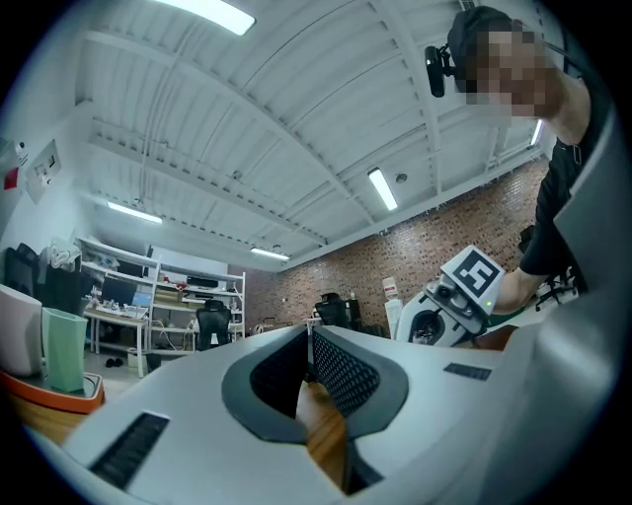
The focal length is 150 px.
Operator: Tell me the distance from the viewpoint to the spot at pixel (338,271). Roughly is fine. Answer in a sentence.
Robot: The spot at pixel (338,271) appears at a camera distance of 4.08 meters.
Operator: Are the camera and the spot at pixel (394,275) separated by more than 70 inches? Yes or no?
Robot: yes
